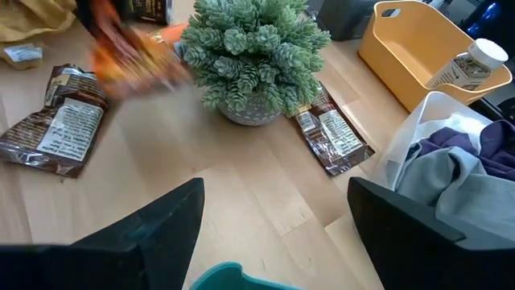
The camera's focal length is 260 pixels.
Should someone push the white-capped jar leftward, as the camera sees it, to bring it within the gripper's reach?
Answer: yes
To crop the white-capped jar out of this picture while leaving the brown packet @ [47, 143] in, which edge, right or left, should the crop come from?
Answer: right
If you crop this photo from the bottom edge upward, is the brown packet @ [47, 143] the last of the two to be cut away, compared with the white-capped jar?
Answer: no
